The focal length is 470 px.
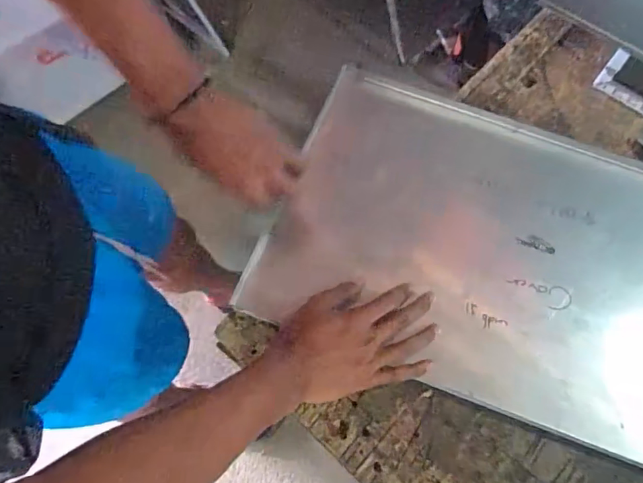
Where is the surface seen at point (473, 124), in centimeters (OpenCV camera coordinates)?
(20.1, -15.4, 61.6)

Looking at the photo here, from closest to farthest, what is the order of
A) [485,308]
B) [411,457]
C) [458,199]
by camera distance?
[411,457], [485,308], [458,199]

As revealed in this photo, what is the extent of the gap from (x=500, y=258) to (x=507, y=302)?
5.3 centimetres

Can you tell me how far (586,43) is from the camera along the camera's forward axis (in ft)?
2.155

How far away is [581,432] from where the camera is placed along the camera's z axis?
1.505 ft

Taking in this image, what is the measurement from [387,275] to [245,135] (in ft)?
0.747

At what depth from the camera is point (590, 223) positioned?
55.0cm

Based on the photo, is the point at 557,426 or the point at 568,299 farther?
the point at 568,299

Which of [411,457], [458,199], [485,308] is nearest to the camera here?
[411,457]

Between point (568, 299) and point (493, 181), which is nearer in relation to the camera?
point (568, 299)

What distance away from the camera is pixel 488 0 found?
1.270 meters

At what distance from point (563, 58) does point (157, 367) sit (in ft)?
2.347

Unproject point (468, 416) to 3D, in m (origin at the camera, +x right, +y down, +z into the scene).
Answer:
(0.151, 0.179, 0.475)

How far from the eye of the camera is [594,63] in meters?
0.652

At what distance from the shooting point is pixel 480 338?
0.503 m

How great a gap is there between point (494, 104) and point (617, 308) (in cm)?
30.0

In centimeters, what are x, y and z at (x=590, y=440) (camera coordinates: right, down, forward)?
(26.7, 19.7, 45.4)

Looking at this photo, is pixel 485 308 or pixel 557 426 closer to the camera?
pixel 557 426

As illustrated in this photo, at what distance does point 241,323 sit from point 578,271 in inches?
15.28

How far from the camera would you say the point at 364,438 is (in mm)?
468

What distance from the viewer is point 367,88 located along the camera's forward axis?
0.634 m

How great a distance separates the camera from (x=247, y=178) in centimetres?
45.3

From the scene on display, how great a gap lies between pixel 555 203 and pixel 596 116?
0.522 feet
